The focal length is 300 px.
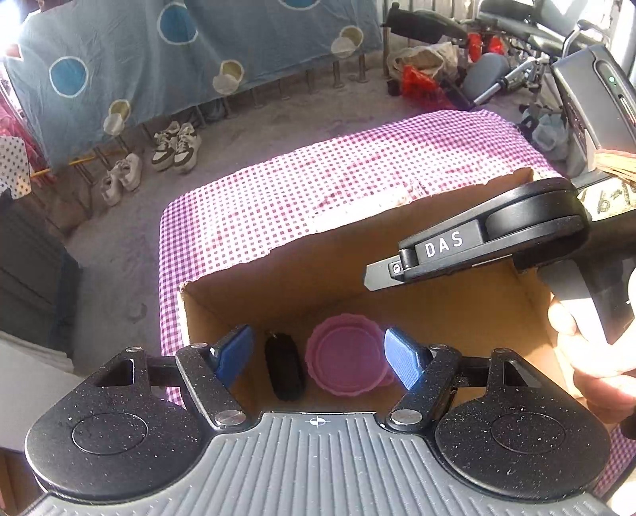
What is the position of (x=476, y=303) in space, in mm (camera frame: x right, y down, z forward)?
(151, 41, 258)

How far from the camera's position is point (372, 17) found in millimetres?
1009

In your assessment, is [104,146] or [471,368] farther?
[104,146]

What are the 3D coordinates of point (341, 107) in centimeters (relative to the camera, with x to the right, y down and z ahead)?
(9.9, -68.7, 121.3)

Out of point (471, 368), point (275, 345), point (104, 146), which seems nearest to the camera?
point (471, 368)

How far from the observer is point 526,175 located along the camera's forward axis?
0.21 meters

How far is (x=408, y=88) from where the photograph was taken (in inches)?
41.11

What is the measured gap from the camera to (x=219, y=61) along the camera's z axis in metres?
1.01

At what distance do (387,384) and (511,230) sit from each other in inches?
7.09

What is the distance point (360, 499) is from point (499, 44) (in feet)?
5.21

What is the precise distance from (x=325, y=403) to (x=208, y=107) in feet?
4.57

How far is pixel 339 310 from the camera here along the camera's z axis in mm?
273

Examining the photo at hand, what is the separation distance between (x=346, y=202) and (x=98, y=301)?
100.1 centimetres

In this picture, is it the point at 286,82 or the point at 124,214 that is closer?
the point at 124,214

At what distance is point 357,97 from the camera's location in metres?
1.25

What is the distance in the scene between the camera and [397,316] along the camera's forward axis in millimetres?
263

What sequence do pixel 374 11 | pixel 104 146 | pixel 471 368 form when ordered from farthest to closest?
pixel 104 146, pixel 374 11, pixel 471 368

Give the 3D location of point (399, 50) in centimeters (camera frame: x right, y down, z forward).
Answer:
(40.7, -107.6, 121.0)

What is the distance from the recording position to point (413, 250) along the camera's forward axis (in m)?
0.12

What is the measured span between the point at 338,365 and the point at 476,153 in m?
0.34

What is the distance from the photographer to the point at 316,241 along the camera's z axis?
7.84 inches

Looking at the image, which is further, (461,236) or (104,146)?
(104,146)

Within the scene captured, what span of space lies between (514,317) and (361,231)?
0.600 feet
